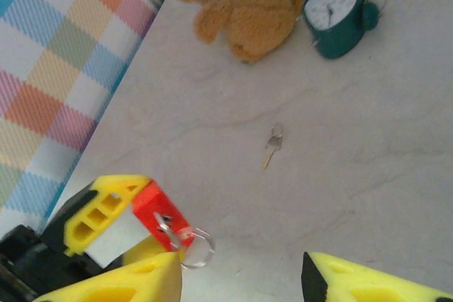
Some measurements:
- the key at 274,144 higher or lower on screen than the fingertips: higher
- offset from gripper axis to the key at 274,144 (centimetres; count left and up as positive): [-5.0, -10.9]
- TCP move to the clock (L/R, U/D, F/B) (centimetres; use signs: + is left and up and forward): [-13.2, +6.0, +37.4]
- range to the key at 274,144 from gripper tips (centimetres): 34.9
